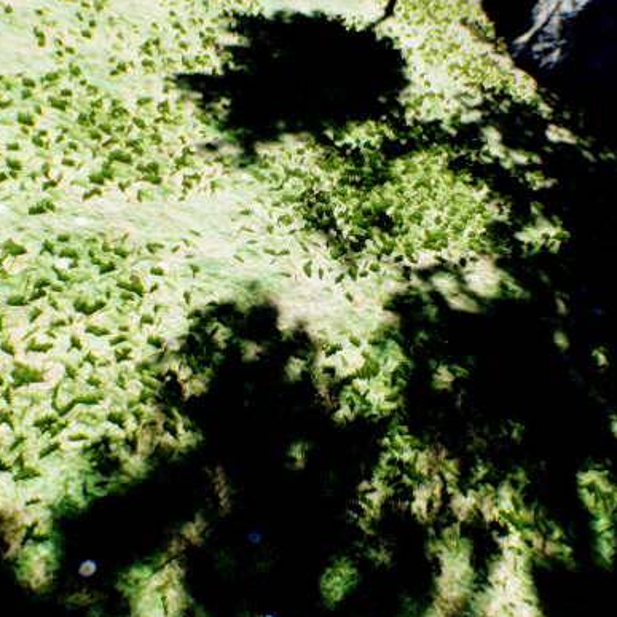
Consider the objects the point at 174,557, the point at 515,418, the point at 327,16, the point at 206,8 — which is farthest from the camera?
the point at 327,16

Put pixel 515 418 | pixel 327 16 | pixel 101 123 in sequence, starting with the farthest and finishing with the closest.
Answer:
pixel 327 16 → pixel 101 123 → pixel 515 418

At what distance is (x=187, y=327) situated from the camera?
325 centimetres

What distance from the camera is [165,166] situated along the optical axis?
164 inches

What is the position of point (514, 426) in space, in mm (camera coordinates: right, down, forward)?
(1345, 750, 3402)

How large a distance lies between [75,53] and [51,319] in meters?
3.43

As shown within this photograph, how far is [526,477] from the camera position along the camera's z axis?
125 inches

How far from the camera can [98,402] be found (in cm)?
264

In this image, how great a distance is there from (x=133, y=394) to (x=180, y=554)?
0.82 meters

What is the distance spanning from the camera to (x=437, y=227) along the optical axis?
4.68m

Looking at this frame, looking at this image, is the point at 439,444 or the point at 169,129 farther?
the point at 169,129

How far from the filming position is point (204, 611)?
2.34m

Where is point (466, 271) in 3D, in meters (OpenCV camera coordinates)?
(1.35, -0.33, 4.31)

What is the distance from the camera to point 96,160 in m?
3.88

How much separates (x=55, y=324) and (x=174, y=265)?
930 mm

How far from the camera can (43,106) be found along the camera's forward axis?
4106mm

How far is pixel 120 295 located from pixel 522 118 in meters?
6.16

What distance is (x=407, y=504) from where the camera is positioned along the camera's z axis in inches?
112

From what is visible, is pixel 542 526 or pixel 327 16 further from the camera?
pixel 327 16

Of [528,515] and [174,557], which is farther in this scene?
[528,515]

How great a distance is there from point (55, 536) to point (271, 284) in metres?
1.97

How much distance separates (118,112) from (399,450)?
11.9ft

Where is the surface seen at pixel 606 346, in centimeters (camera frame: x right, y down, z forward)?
(242, 29, 413)
